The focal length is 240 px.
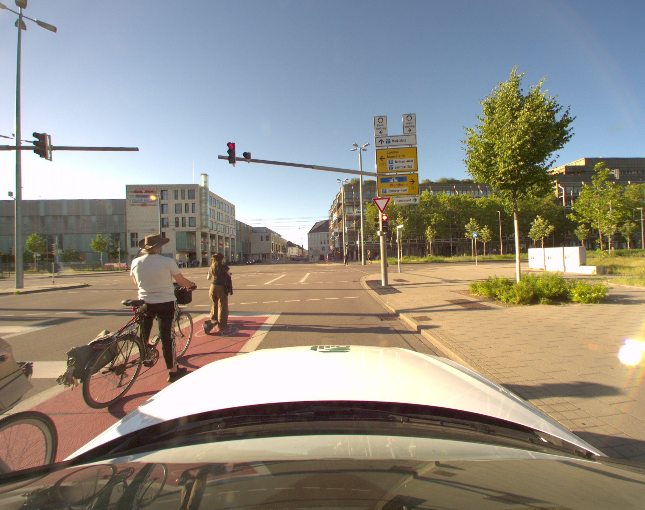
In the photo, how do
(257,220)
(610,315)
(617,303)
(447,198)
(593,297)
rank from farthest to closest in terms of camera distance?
(447,198)
(257,220)
(593,297)
(617,303)
(610,315)

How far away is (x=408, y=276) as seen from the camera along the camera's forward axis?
14910mm

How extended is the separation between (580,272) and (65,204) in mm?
91458

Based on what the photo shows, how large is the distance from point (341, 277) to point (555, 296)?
1038 cm

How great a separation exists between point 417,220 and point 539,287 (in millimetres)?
52580

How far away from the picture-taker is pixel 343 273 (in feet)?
61.4

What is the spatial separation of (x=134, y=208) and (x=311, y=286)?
69.4 metres

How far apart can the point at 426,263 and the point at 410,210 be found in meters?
34.3

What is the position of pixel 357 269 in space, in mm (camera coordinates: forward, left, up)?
(22928, -2905, -1494)

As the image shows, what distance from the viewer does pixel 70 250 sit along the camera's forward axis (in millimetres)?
55919

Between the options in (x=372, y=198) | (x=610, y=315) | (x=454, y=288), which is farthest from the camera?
(x=372, y=198)

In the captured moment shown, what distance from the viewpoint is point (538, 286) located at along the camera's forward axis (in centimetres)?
652

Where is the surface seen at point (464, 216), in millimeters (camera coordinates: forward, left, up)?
(55833, -31873, 8432)

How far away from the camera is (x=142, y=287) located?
2.90 meters

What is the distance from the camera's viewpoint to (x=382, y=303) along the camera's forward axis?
740cm

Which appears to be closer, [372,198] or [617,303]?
[617,303]

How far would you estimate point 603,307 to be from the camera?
17.4 ft

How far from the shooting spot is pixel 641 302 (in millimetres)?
5510

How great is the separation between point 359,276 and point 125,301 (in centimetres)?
1452

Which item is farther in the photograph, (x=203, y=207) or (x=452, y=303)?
(x=203, y=207)

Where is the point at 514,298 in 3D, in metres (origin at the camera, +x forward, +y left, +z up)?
(6.22, -4.82, -1.15)

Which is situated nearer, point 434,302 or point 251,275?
point 434,302

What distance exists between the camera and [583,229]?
1780 inches
